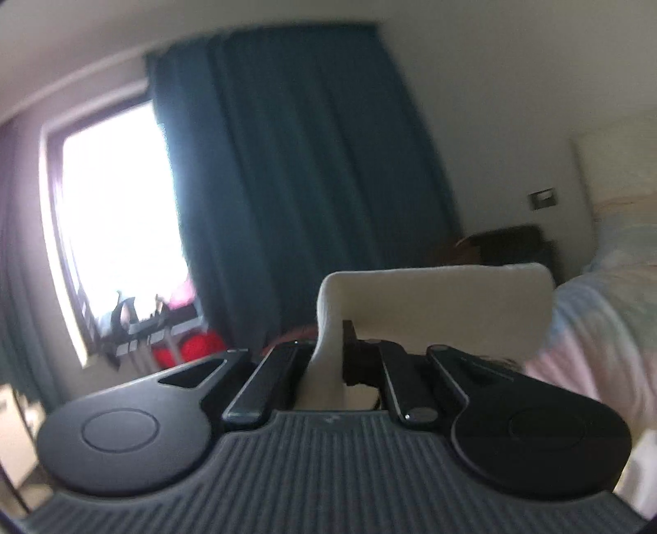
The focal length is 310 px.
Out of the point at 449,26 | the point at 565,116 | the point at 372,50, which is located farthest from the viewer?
the point at 372,50

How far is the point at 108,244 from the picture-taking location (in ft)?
4.29

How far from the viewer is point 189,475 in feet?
0.14

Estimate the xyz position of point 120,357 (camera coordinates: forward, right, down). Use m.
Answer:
(1.226, -1.101, 0.496)

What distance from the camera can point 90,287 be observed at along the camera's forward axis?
4.163ft

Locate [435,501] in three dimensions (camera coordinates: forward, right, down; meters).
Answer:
(0.039, 0.018, 0.043)

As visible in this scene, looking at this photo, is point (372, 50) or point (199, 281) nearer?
point (199, 281)

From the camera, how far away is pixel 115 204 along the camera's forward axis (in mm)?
1319

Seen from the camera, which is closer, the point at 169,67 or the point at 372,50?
the point at 169,67

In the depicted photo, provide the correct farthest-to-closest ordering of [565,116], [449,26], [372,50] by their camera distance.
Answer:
[372,50], [449,26], [565,116]

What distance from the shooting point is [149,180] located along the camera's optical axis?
1372mm

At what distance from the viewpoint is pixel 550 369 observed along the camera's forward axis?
0.43 meters

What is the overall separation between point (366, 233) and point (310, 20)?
145.3 centimetres

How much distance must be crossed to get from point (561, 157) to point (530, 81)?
39.8 centimetres

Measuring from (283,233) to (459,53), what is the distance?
54.97 inches

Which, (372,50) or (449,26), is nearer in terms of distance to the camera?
(449,26)

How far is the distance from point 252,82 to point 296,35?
52.0 cm

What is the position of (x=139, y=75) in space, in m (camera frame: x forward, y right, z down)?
(1.295, -1.176, -1.110)

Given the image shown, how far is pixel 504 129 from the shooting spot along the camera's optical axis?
129.2cm

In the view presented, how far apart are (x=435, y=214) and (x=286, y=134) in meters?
0.95

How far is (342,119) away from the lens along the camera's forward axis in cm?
156.8

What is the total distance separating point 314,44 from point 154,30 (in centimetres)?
100.7

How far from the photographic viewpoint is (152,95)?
1257mm
